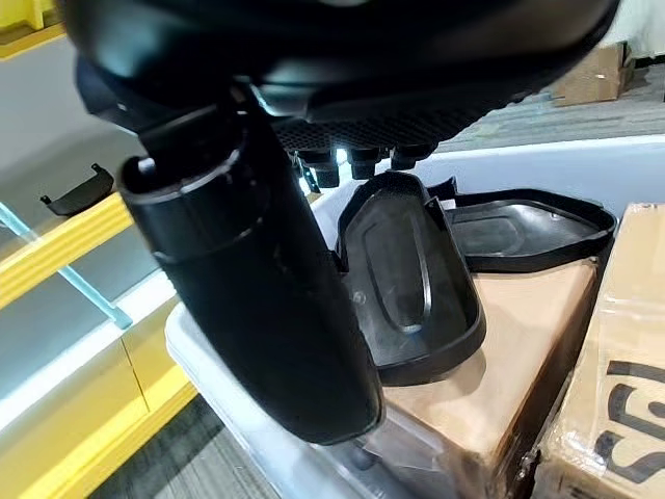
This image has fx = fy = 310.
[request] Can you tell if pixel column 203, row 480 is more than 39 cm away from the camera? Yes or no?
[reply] yes
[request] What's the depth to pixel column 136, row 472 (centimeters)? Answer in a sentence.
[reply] Pixel column 136, row 472 has a depth from the camera of 83.4 cm.
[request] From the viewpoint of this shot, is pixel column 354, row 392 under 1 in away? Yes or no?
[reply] no
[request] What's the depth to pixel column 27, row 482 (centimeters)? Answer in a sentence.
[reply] Seen from the camera, pixel column 27, row 482 lies at a depth of 62.9 cm.
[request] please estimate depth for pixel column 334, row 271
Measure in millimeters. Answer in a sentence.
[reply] The z-distance from the camera to pixel column 334, row 271 is 68 mm.
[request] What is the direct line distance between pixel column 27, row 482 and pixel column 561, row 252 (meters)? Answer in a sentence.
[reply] Measured point to point, pixel column 27, row 482 and pixel column 561, row 252 are 1.011 m apart.
